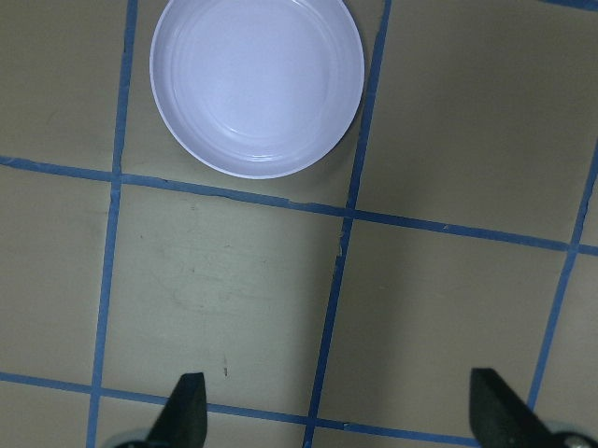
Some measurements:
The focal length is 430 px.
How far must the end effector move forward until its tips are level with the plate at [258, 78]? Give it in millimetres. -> 290 millimetres.
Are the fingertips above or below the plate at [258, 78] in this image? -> The fingertips appear below the plate at [258, 78] in the image.
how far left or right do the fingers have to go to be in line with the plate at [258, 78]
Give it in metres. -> Maybe 0.057 metres to the left.
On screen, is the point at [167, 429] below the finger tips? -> Yes.
